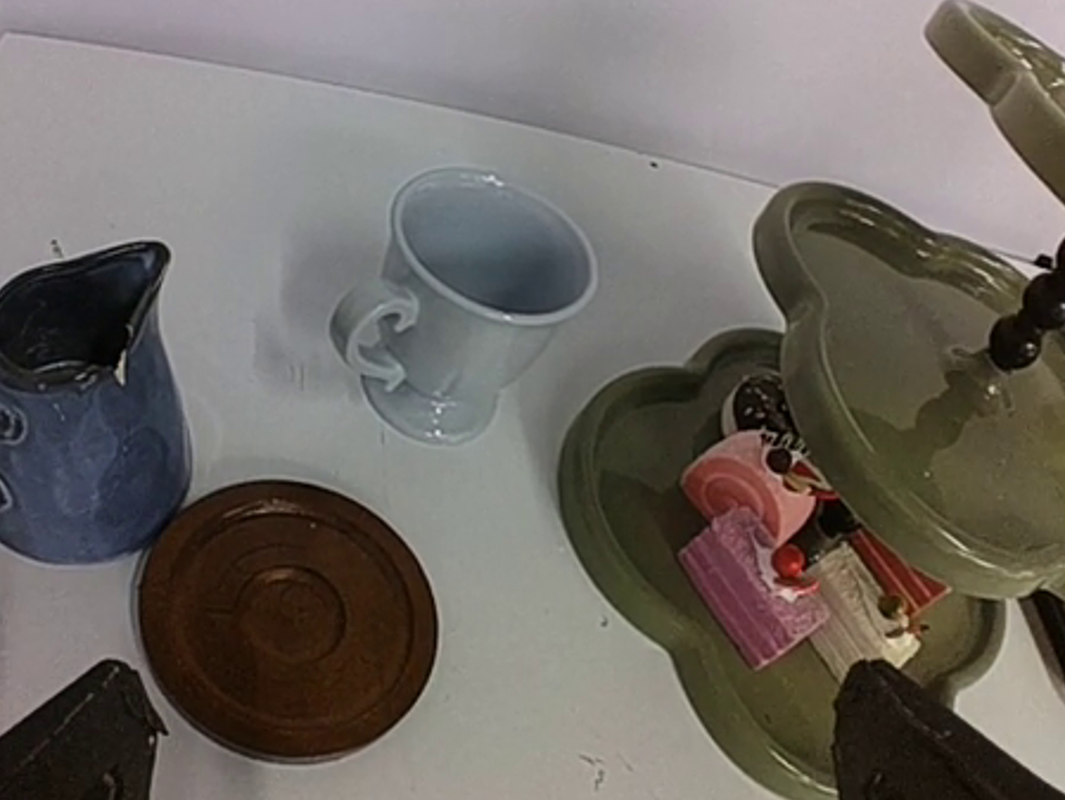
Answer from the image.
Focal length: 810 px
### i want the pale mug located at (487,269) where the brown saucer located at (288,613) is. how far left/right, up/down and forward/back in camera terms?
Left: 0.071 m, down: 0.128 m, back: 0.088 m.

### Is the pale mug located at (487,269) too wide to fit in a gripper that opens to 0.045 m? True or false?
True.

### left or right: which way does the brown saucer located at (288,613) go to reach the dark blue mug located at (65,428)?
Left.

